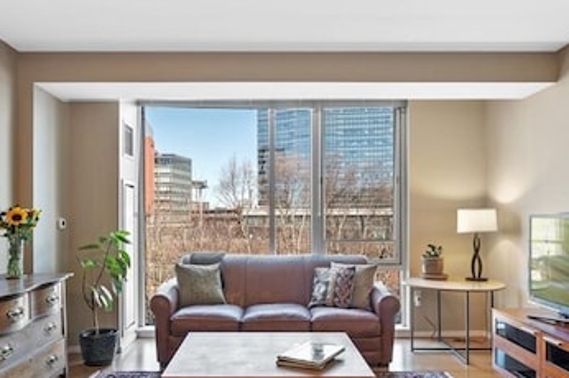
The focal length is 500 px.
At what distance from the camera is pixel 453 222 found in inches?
196

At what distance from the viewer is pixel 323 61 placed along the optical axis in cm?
397

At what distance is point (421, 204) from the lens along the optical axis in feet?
16.4

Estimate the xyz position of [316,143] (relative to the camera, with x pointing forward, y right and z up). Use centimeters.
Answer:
(514, 32, 45)

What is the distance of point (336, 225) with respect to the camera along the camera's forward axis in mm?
5105

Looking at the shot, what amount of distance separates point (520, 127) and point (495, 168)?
21.3 inches

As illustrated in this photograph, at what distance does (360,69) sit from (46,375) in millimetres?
3180

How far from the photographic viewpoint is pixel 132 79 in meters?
3.94

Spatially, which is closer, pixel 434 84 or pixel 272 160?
pixel 434 84

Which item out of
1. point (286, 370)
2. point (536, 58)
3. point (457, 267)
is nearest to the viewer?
point (286, 370)

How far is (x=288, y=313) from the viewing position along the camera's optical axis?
3960 mm

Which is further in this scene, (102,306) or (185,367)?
(102,306)

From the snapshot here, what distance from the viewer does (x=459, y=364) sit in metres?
4.11

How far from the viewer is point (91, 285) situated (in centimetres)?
447

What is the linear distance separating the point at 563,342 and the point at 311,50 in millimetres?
2647

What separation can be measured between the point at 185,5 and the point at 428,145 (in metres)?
2.89

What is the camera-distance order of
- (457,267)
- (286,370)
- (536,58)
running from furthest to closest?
(457,267), (536,58), (286,370)

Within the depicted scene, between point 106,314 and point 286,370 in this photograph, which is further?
point 106,314

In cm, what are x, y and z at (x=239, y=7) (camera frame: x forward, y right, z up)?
(314, -28, 112)

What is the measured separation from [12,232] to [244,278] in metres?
1.98

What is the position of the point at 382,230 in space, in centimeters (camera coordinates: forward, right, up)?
(513, 101, -44)

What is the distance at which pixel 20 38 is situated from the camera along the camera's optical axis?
367 cm

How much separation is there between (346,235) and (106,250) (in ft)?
7.74
